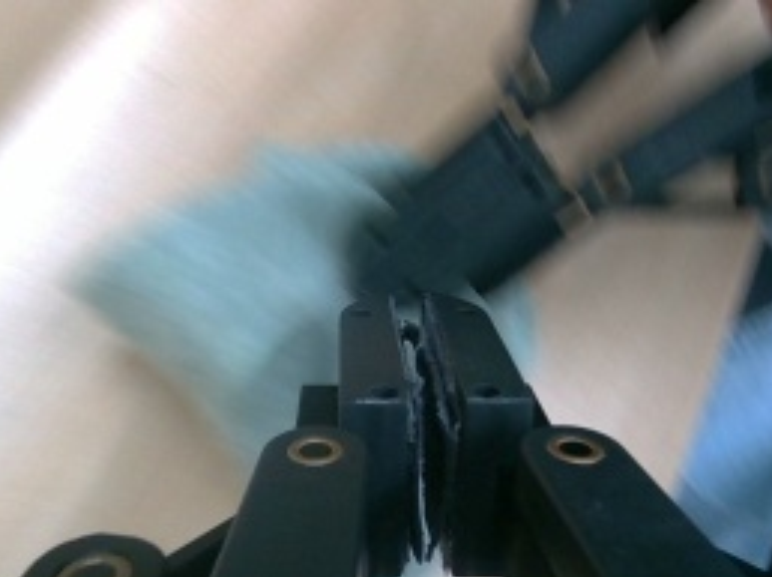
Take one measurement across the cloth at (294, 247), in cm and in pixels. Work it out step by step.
Real size: about 7.2 cm
Opposite edges: (165, 372), (396, 150)
Size in the image = sqrt((396 - 165)^2 + (372 - 150)^2) = 320 px
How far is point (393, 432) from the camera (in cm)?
8.0
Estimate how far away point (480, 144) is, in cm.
10.2
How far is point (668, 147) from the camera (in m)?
0.094
